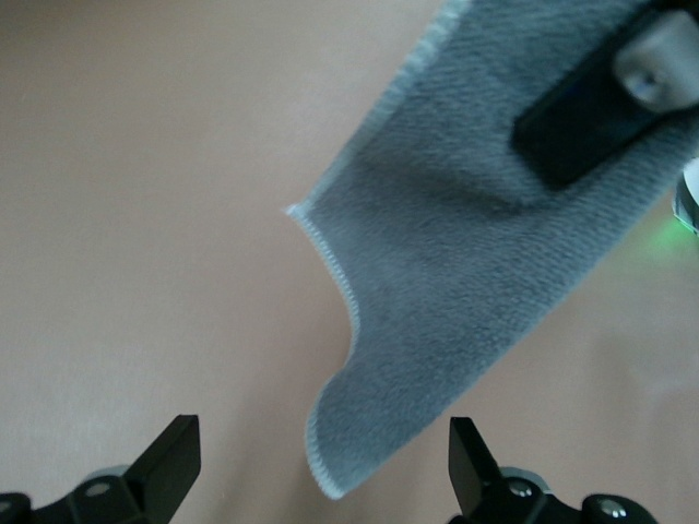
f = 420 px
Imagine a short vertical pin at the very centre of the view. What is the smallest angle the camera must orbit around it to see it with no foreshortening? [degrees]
58 degrees

